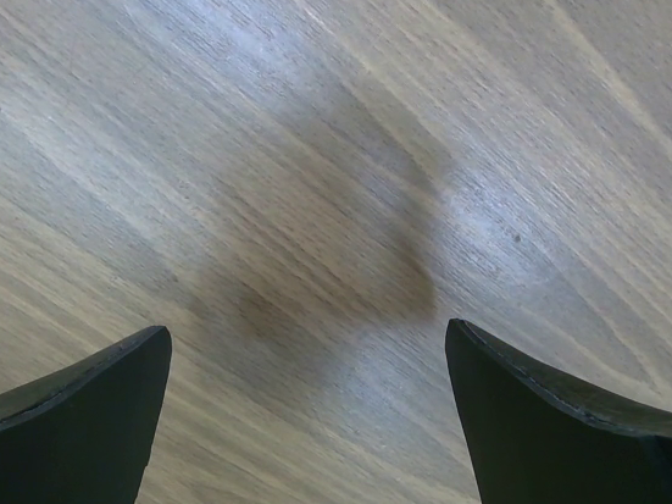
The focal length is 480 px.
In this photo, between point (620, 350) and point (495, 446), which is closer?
point (495, 446)

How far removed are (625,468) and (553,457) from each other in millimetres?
21

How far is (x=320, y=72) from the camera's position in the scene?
144 millimetres

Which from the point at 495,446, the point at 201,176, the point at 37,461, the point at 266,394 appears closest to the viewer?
the point at 37,461

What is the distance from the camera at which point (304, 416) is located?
0.175m

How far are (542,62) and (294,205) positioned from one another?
85 mm

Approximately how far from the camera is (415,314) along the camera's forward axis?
164 millimetres

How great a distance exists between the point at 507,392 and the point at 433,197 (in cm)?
7.1

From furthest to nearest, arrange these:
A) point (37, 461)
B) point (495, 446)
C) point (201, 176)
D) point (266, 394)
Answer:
point (266, 394), point (201, 176), point (495, 446), point (37, 461)

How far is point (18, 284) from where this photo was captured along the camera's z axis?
161mm

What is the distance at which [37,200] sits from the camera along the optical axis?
0.153 metres

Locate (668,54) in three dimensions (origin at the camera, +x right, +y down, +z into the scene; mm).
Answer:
(97, -57, 144)

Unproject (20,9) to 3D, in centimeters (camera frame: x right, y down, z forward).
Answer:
(-9.2, -7.0, 13.9)

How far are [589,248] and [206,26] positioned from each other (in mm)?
138

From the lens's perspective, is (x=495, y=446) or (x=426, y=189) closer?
(x=495, y=446)

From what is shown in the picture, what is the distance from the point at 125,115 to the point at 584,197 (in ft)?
0.477

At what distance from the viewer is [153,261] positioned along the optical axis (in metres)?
0.159

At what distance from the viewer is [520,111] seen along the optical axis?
0.484 feet

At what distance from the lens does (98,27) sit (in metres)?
0.140

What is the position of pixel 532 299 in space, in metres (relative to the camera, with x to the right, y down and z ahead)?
(0.066, 0.016, 0.163)

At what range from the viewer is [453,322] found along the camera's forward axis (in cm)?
14.5

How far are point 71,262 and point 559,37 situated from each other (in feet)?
0.550

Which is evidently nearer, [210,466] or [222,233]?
[222,233]
